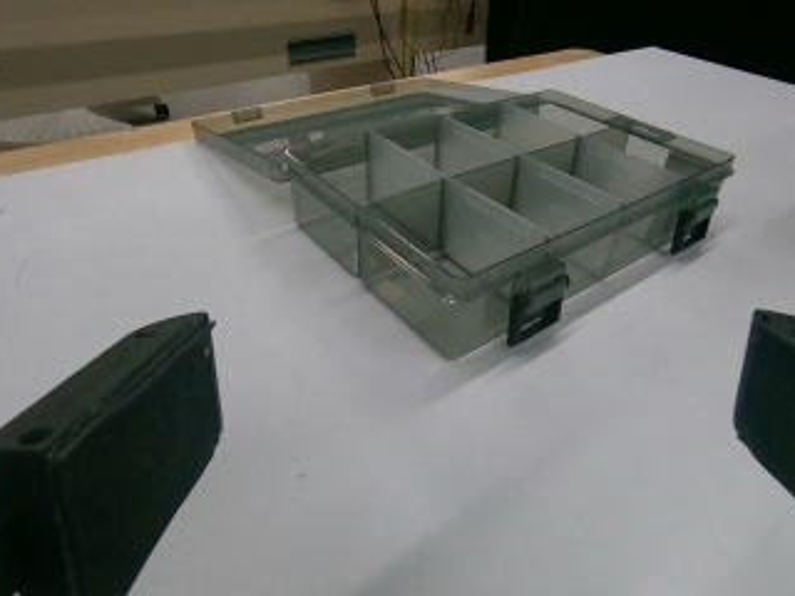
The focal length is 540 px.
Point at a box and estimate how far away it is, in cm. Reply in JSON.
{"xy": [468, 217], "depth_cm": 24.0}
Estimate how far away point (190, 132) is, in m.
0.424
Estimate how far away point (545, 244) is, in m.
0.202
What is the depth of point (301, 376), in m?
0.202
